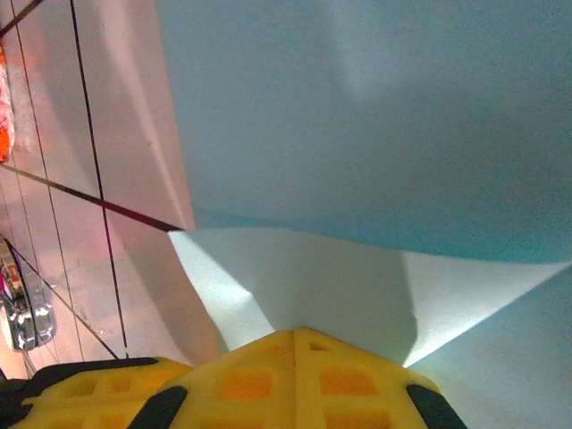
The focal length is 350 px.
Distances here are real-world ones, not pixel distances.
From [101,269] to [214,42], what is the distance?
0.514 ft

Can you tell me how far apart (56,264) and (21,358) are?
17.63 inches

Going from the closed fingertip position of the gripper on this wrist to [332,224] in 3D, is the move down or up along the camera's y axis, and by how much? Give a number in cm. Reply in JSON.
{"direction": "up", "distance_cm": 3.3}

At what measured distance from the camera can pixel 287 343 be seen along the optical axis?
3.17 inches

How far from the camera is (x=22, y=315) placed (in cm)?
41.8

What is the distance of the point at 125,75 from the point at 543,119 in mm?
133

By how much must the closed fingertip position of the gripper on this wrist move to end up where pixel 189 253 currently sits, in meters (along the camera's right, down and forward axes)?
(-0.035, -0.022, 0.028)

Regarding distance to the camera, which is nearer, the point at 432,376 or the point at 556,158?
the point at 556,158

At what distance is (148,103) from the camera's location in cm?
12.4

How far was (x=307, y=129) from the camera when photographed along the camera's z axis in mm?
78

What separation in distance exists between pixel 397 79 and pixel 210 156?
0.198 ft

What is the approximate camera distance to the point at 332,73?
7.1 cm

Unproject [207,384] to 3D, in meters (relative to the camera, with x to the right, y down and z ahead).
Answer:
(-0.014, 0.031, 0.065)

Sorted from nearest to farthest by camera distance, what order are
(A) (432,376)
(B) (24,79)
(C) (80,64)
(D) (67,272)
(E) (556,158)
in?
1. (E) (556,158)
2. (A) (432,376)
3. (C) (80,64)
4. (B) (24,79)
5. (D) (67,272)

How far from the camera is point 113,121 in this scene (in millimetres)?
147

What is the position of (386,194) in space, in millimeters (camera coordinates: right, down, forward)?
(20, -5, 68)

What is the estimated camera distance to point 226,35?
90 millimetres

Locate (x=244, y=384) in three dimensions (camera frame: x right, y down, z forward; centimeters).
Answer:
(-0.8, 3.4, 7.2)

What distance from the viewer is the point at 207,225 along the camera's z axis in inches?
4.50

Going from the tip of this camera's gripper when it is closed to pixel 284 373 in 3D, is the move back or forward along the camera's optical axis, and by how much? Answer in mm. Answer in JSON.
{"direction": "back", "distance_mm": 25}

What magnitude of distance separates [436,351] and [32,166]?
11.83 inches

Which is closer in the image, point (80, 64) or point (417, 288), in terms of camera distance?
point (417, 288)

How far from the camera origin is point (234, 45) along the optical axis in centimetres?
8.8

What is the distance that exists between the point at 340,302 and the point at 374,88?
0.154 ft

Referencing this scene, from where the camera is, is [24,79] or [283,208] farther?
[24,79]

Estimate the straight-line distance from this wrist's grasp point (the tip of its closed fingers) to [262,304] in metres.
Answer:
0.02

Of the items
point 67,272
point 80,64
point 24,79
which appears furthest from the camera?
point 67,272
